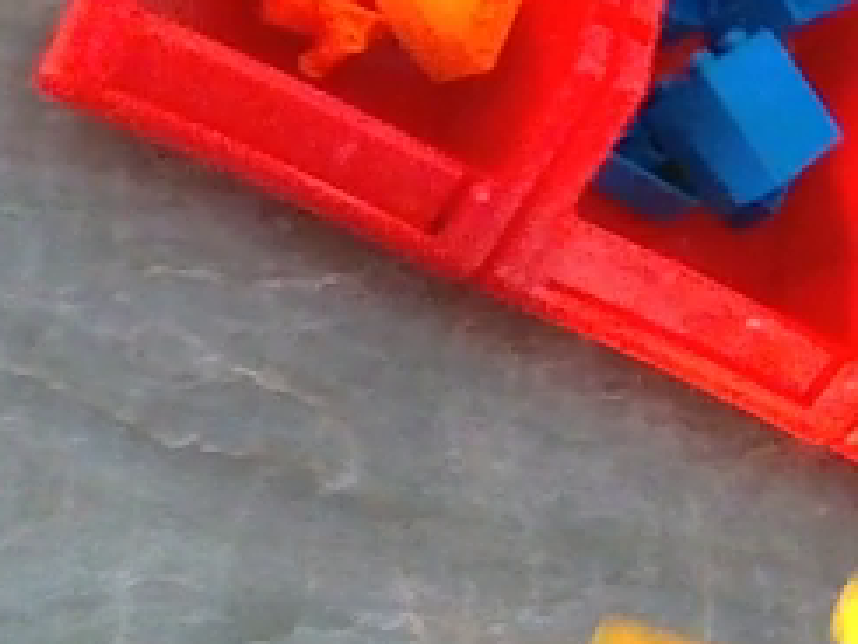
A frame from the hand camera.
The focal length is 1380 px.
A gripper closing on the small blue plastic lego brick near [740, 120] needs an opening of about 4.4cm.
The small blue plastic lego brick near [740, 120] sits 38.1cm from the camera.
